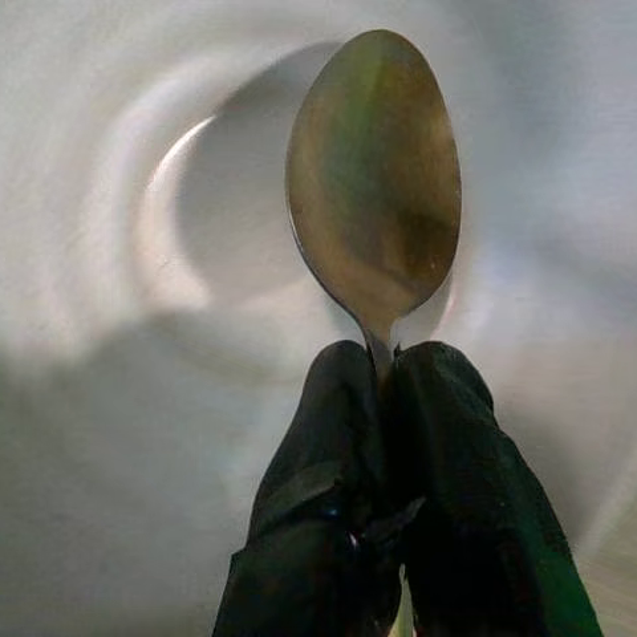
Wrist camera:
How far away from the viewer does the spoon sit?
11.2 cm

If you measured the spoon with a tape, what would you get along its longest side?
6.1 cm

